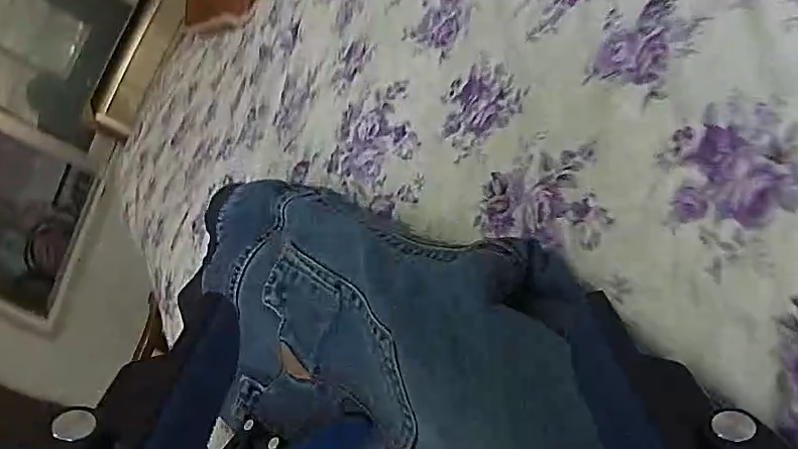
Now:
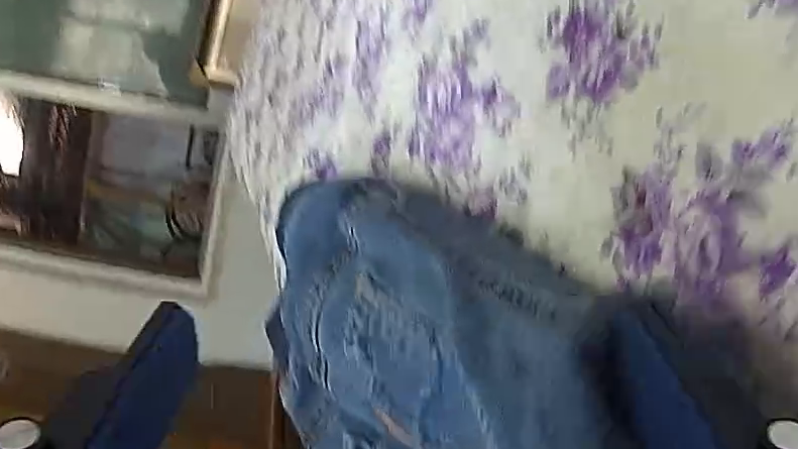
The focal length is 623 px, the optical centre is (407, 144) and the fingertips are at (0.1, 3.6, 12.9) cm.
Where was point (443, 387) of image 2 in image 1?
[340, 322]
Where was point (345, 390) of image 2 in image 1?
[252, 336]
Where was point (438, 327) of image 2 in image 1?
[348, 276]
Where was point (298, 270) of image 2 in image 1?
[230, 241]
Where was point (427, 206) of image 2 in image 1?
[341, 202]
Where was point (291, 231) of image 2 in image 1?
[226, 211]
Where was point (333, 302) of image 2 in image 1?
[259, 261]
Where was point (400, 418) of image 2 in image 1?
[299, 351]
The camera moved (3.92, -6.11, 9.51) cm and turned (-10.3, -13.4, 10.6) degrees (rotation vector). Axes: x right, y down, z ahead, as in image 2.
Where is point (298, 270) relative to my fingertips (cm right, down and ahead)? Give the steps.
Same point in image 1: (230, 241)
Lens distortion: small
Corrected for the turn = (230, 241) rotated by (10.3, 13.4, -10.6) degrees = (391, 143)
Parallax in y = 143 - 270 = -127 px
Pixels from centre = 143 - 144 = -1 px
Depth = (focal length · move down - pixels from centre · move ahead) / parallax = (623 · (-6.11) - (-1) · 9.51) / (-127) = (-3806.53 - (-9.51)) / (-127) = -3797.02 / (-127) = 29.9 cm
Right of the camera ≈ -5.4 cm
Down from the camera ≈ 6.2 cm
From the fingertips = (right, down, depth) - fingertips = (-5.4, 6.2, 29.9) - (0.1, 3.6, 12.9) = (-5.5, 2.6, 17.0) cm
Between the fingers? no
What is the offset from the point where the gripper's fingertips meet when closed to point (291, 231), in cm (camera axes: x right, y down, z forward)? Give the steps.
Same point in image 1: (226, 211)
Lens distortion: small
Corrected for the turn = (226, 211) rotated by (10.3, 13.4, -10.6) degrees = (381, 116)
Parallax in y = 116 - 231 = -115 px
Pixels from centre = 116 - 144 = -28 px
Depth = (focal length · move down - pixels from centre · move ahead) / parallax = (623 · (-6.11) - (-28) · 9.51) / (-115) = (-3806.53 - (-266.28)) / (-115) = -3540.25 / (-115) = 30.8 cm
Right of the camera ≈ -5.9 cm
Down from the camera ≈ 4.4 cm
From the fingertips = (right, down, depth) - fingertips = (-5.9, 4.4, 30.8) - (0.1, 3.6, 12.9) = (-6.0, 0.8, 17.9) cm
Between the fingers? no
